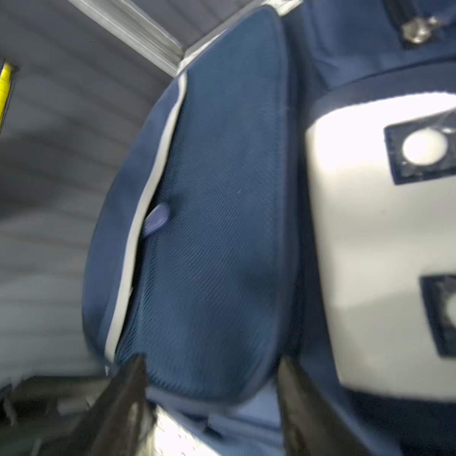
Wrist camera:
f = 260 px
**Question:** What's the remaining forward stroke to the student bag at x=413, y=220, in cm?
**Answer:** about 2.4 cm

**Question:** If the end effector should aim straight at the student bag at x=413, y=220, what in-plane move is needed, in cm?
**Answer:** 7.6 cm to the right; 4.4 cm up

